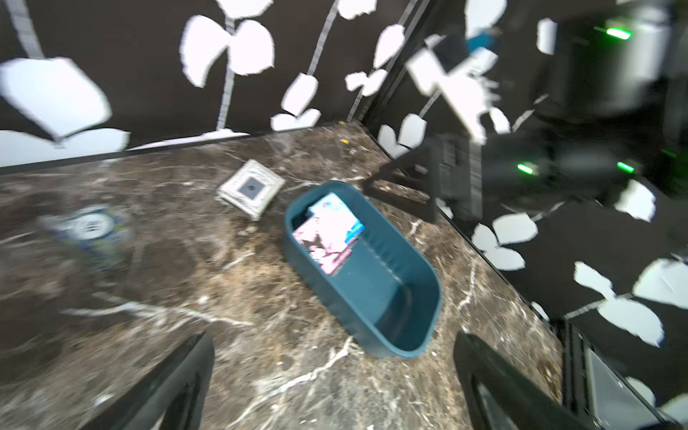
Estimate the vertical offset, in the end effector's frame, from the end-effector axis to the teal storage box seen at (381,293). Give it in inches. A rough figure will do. The gripper should go 8 inches down.
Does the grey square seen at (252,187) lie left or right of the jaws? It's left for the grey square seen at (252,187).
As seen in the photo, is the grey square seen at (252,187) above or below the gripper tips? The grey square seen at (252,187) appears above the gripper tips in the photo.
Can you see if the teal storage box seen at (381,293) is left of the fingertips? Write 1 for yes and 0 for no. 0
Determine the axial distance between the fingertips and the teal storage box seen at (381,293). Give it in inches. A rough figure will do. Approximately 9 inches.
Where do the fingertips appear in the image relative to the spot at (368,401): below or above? The fingertips appear above the spot at (368,401) in the image.
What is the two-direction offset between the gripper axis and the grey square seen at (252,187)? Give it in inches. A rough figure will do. It's 5 inches left and 2 inches down in the gripper's frame.
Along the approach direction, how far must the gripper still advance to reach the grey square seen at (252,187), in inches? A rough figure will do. It's 11 inches.
